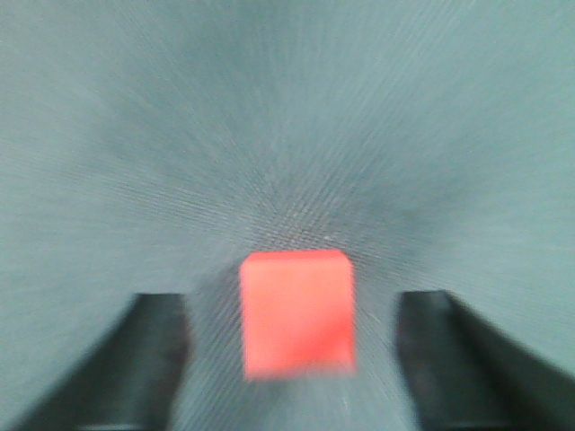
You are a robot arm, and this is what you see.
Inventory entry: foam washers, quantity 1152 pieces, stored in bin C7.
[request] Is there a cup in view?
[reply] No, there is no cup in view.
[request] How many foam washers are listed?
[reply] The entry lists 1152 pieces.
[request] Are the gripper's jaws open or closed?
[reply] Open.
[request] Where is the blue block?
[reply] The block is red, not blue.
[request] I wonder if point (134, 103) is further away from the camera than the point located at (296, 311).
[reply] Yep.
